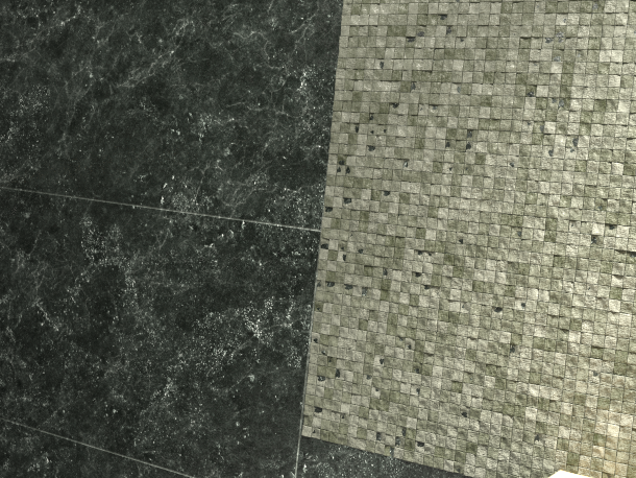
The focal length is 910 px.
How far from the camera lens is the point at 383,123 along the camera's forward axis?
67.0 inches

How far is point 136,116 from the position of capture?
80.4 inches

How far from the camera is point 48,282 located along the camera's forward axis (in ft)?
7.16

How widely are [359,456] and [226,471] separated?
0.32 meters

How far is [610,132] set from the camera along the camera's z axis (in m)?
1.47

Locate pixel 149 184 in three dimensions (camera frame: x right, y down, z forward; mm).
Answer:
(-360, -118, 2018)

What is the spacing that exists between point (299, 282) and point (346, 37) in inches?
19.0

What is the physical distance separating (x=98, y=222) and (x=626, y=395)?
4.00 feet

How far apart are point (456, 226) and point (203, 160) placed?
1.96ft

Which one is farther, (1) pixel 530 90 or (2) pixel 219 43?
(2) pixel 219 43

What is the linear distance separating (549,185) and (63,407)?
1.26 m

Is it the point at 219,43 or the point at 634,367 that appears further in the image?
the point at 219,43

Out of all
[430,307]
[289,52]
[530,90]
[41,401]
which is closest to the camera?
[530,90]

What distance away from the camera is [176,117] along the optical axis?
6.49 feet

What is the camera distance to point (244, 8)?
1884 mm

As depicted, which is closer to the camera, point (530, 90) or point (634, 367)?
point (634, 367)

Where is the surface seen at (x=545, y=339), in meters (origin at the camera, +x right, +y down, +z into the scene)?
(0.39, 0.17, 1.53)

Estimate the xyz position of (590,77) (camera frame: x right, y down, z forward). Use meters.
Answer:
(0.46, -0.27, 1.49)

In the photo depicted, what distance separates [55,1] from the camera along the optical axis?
2180 millimetres

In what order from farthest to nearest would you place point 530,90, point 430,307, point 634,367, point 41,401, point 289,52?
point 41,401
point 289,52
point 430,307
point 530,90
point 634,367

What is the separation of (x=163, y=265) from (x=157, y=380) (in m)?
0.25

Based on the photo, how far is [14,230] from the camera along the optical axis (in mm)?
2247

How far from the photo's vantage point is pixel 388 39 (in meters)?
1.70
